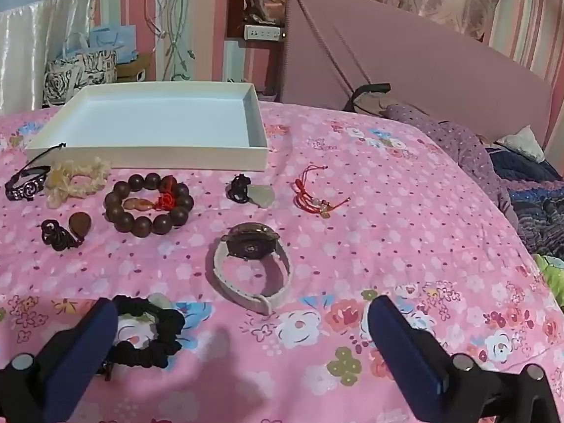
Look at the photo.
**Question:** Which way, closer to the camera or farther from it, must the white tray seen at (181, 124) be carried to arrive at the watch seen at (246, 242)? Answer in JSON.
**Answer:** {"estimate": "closer"}

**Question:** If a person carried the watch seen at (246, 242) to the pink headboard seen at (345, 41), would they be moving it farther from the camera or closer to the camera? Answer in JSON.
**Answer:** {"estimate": "farther"}

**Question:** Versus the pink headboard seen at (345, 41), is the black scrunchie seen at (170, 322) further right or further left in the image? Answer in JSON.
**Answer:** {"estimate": "left"}

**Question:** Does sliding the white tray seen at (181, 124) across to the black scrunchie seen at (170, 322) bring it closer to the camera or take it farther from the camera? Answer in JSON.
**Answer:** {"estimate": "closer"}

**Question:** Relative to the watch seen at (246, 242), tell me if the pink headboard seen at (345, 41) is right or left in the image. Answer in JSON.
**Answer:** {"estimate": "right"}

